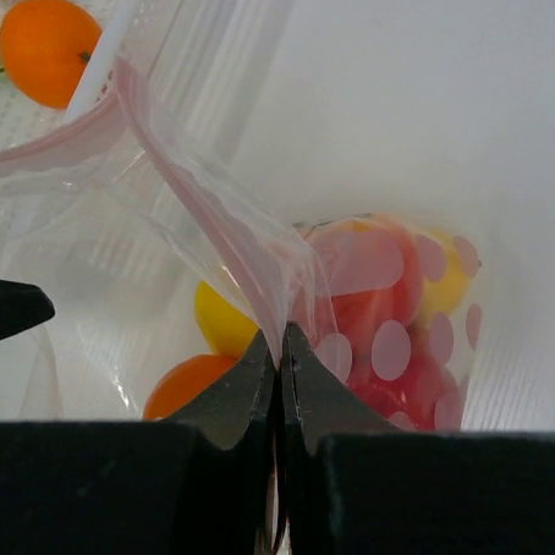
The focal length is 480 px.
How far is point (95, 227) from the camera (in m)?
0.373
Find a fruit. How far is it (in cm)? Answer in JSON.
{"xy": [49, 36], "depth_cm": 32.9}
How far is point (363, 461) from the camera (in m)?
0.032
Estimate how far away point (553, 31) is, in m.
0.354
